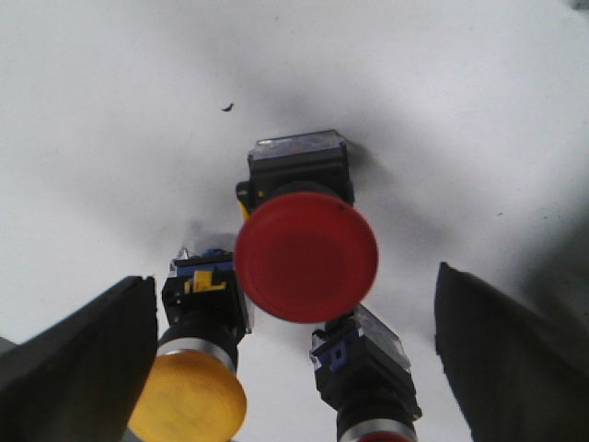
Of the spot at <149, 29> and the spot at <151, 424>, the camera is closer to the spot at <151, 424>.
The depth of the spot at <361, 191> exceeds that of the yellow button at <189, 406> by 2.2 inches.
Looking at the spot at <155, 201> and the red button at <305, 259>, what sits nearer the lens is the red button at <305, 259>.
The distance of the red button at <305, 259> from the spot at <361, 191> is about 3.2 inches.
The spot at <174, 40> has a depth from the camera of 6.7 inches.
